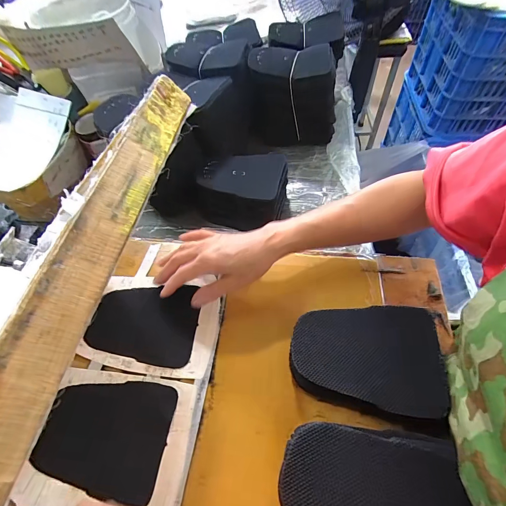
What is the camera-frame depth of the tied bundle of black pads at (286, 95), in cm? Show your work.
Edge pixels: (288, 48), (288, 146)
Actual span across the line of sight ≈ 19.2 cm
Span in the image = 146 - 48 = 98 px
Focal length ≈ 300 px
Distance = focal length × actual span / span in the image = 300 × 19.2 / 98 = 58.8 cm
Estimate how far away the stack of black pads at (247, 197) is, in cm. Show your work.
Edge pixels: (196, 192), (286, 192)
Actual span across the line of sight ≈ 15.4 cm
Span in the image = 286 - 196 = 90 px
Distance = focal length × actual span / span in the image = 300 × 15.4 / 90 = 51.3 cm
